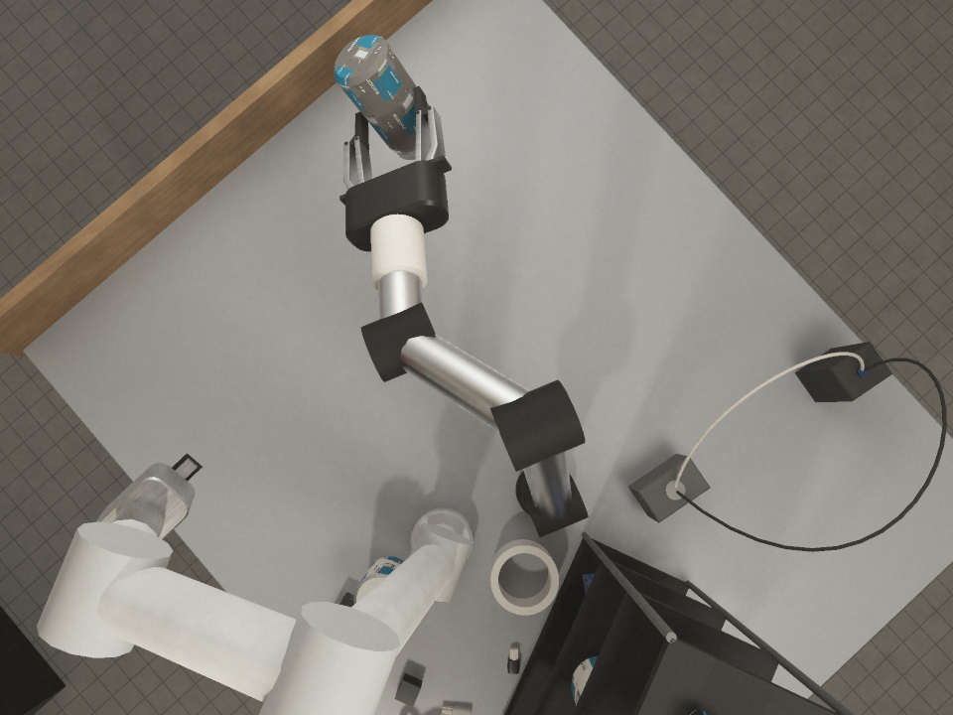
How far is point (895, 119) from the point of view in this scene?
1880 millimetres

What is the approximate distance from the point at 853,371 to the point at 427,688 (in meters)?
0.756

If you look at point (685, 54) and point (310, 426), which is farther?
point (685, 54)

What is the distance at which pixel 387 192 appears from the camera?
30.42 inches

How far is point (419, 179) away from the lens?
2.498 feet

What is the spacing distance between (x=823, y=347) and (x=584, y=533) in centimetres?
46.4

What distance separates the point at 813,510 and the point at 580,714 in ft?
1.769

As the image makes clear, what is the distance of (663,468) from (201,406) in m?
0.698

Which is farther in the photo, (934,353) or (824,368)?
(934,353)

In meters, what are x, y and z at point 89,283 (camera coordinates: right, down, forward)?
(-0.583, -0.112, 1.073)

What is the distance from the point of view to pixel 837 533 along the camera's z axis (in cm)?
106.6

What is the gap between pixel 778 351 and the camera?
1086 mm

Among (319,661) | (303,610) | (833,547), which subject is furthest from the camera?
(833,547)

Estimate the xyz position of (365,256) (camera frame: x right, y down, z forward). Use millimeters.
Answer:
(-171, -156, 1098)

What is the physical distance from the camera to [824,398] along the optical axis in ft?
3.420

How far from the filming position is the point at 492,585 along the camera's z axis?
1014mm

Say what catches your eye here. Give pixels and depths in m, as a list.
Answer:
- jar [380,91]: 0.814 m

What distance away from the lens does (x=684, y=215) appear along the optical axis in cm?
110.2
